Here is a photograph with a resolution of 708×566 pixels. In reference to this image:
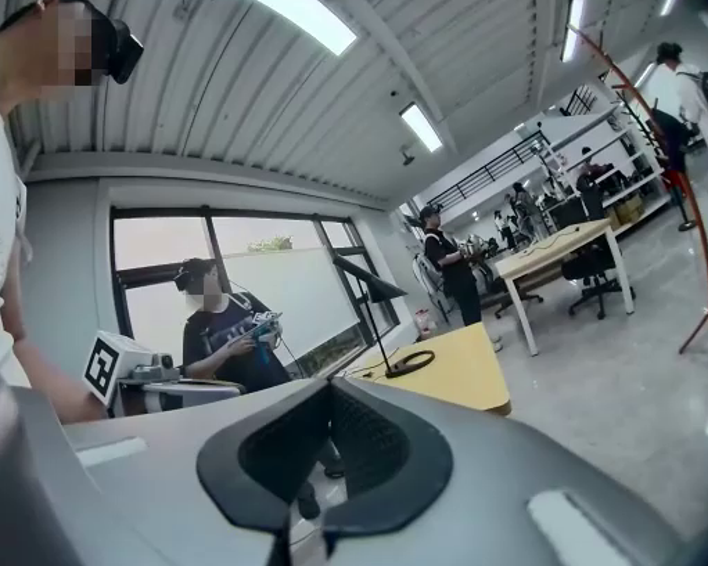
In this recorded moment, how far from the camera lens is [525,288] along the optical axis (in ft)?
8.936

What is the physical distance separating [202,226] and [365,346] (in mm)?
2552

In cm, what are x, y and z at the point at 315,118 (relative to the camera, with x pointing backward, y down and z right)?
(-178.1, -169.6, -36.2)

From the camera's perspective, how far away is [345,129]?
2122mm

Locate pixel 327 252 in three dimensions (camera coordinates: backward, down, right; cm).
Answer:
(-309.1, -45.9, -39.1)

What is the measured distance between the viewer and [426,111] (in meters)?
2.220

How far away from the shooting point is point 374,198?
168.03 inches

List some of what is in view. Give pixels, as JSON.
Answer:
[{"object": "big window", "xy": [245, 260]}]

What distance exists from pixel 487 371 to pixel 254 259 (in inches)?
88.11

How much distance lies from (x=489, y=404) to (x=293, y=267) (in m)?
2.407

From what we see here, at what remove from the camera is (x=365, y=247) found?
379.7 centimetres

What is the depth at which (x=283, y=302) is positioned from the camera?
86.98 inches

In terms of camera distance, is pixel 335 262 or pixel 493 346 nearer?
pixel 335 262

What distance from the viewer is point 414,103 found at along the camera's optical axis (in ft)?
5.453

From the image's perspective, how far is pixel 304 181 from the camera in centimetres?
264.0

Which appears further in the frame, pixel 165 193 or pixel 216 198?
pixel 216 198

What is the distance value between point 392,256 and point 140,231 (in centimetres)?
338.8
